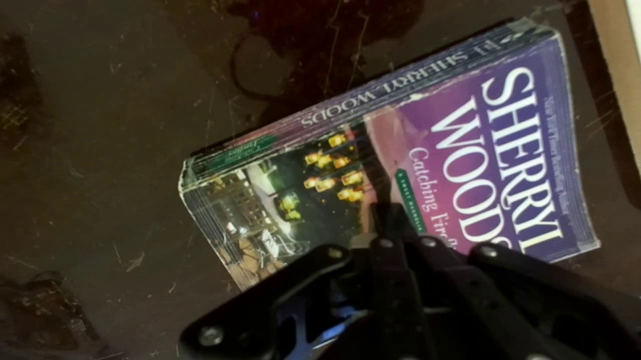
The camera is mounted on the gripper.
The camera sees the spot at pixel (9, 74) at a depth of 16 centimeters.
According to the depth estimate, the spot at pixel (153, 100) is 17 centimeters from the camera.
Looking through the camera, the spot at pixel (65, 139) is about 18 centimeters away.
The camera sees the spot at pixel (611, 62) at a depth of 17 centimeters.
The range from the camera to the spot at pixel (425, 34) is 16 centimeters.
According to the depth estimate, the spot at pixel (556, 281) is 10 centimeters from the camera.
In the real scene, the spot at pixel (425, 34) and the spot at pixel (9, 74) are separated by 19 centimeters, point to point.
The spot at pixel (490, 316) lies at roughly 8 centimeters from the camera.
